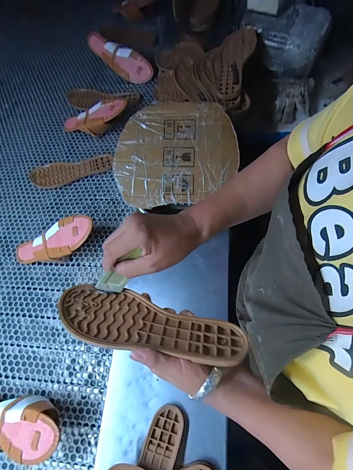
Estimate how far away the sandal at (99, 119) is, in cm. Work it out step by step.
Edges: (66, 131), (125, 100)
Actual size ≈ 20.3 cm
Apparent size = √((125 − 66)² + (131 − 100)²) = 67 px
Focal length ≈ 230 px
Distance = focal length × actual size / apparent size = 230 × 20.3 / 67 = 69.7 cm
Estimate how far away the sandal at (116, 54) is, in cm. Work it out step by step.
Edges: (87, 36), (150, 79)
Actual size ≈ 25.4 cm
Apparent size = √((150 − 87)² + (79 − 36)²) = 76 px
Distance = focal length × actual size / apparent size = 230 × 25.4 / 76 = 76.9 cm
